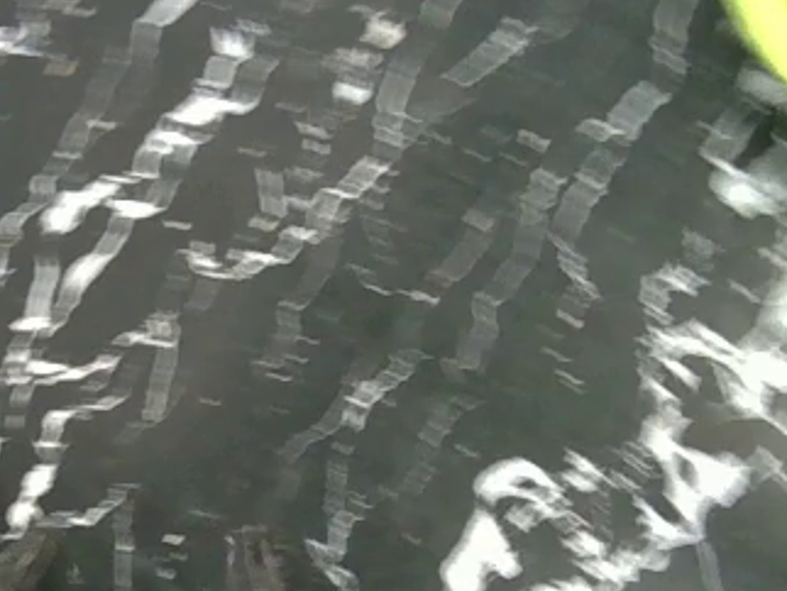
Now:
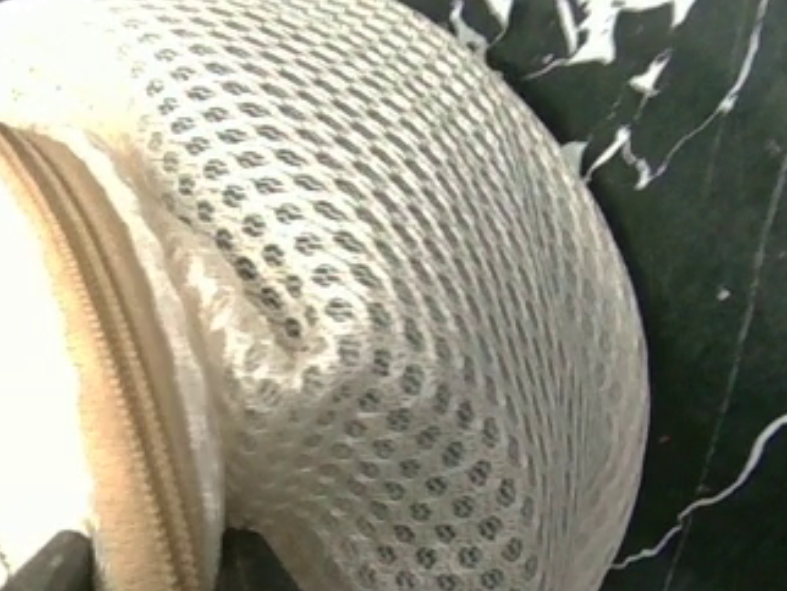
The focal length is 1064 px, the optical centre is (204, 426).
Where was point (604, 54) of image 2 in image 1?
[760, 409]
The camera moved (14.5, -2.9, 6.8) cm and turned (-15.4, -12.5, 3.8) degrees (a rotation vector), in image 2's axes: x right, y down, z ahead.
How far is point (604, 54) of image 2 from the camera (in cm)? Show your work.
In image 1: (760, 409)
Lens distortion: small
With the camera's turn undone = (760, 409) rotated by (15.4, 12.5, -3.8) degrees = (1128, 31)
Shift in x = 1128 - 604 = 524 px
Pixels from centre = 1128 - 204 = 924 px
Depth = (focal length · move right - pixels from centre · move ahead) / shift = (1064 · 14.5 - 924 · 6.8) / 524 = (15428 - 6283.2) / 524 = 9144.8 / 524 = 17.5 cm
